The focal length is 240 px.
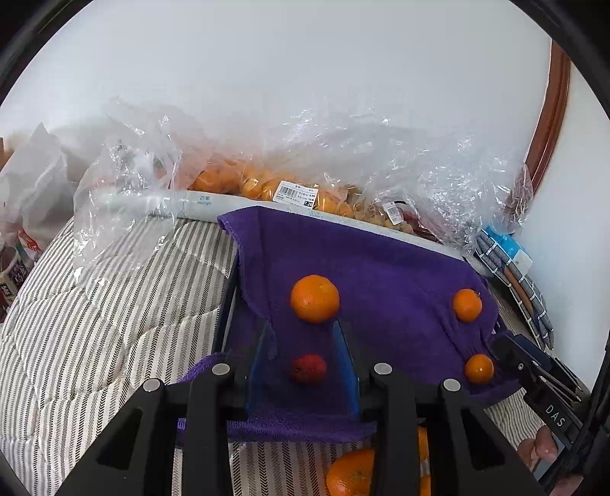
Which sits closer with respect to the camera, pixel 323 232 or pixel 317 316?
pixel 317 316

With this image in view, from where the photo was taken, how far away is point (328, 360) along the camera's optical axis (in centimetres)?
16.8

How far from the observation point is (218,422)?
0.180 feet

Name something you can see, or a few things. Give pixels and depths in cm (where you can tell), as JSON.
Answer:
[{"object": "red strawberry", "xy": [309, 367], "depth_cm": 14.1}, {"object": "striped bedding", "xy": [95, 324]}, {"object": "orange", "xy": [315, 298], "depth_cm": 17.9}, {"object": "purple towel", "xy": [381, 266], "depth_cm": 27.3}]

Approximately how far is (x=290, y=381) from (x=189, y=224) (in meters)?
0.210

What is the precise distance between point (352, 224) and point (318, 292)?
13.6 cm

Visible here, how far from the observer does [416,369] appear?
0.583 feet

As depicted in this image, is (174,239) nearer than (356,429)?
No

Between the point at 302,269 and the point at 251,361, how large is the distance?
0.511 feet

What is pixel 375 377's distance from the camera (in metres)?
0.071

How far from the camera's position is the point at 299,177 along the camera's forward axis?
0.337 m

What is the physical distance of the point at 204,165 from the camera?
10.20 inches

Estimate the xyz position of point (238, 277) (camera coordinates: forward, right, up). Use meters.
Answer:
(0.183, -0.052, -0.012)

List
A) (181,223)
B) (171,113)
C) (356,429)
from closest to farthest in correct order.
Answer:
(356,429)
(171,113)
(181,223)

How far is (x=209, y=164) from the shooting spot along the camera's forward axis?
30.8 cm

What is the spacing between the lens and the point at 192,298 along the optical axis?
0.182 m

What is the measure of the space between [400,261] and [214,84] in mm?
386

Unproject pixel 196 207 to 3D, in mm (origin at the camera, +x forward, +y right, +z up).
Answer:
(245, -122, 63)
